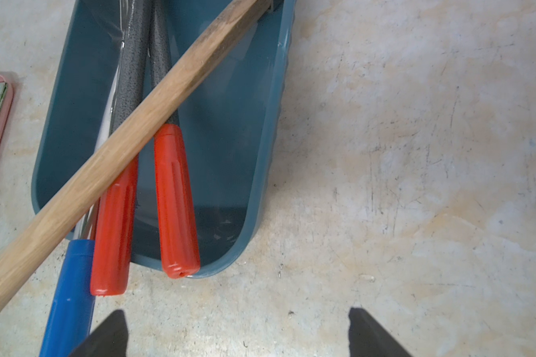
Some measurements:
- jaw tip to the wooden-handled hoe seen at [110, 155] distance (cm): 14.0
